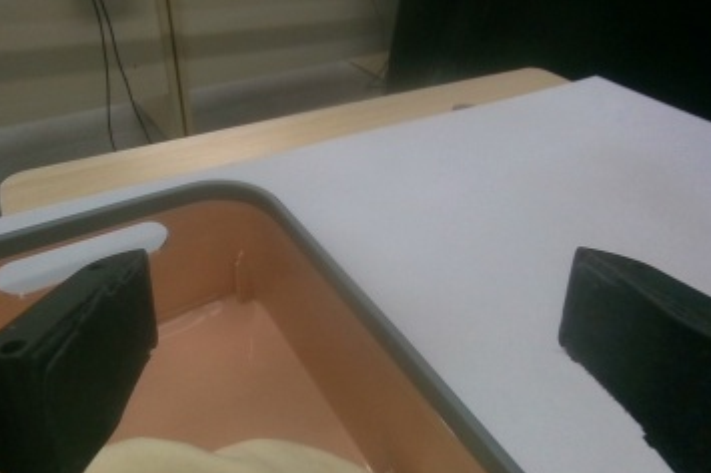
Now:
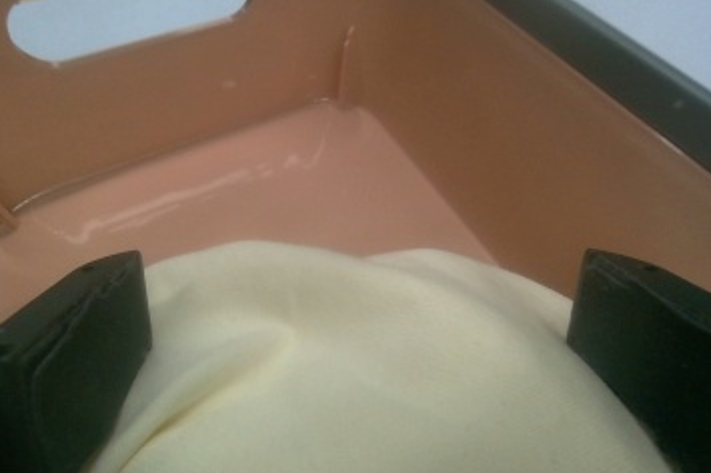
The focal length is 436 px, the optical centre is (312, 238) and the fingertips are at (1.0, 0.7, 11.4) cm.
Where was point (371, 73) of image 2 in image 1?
[258, 280]
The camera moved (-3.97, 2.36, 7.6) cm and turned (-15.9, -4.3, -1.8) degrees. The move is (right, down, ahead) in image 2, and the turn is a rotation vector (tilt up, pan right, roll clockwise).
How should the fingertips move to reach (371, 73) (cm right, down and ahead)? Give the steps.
Match in image 1: (258, 280)
Lens distortion: small
Corrected for the turn = (258, 280) rotated by (15.9, 4.3, 1.8) degrees = (291, 157)
Parallax in y = 157 - 73 = 84 px
Pixels from centre = 157 - 238 = -81 px
Depth = (focal length * move down - pixels from centre * move ahead) / parallax = (436 * 2.36 - (-81) * 7.6) / 84 = (1028.96 - (-615.6)) / 84 = 1644.56 / 84 = 19.6 cm
Right of the camera = (x - centre x) * depth / focal length = (371 - 312) * 19.6 / 436 = 2.7 cm
Down from the camera = (y - centre y) * depth / focal length = (73 - 238) * 19.6 / 436 = -7.4 cm
From the fingertips = (right, down, depth) - fingertips = (2.7, -7.4, 19.6) - (1.0, 0.7, 11.4) = (1.7, -8.1, 8.2) cm
If I closed now, would that point be between the fingertips? no
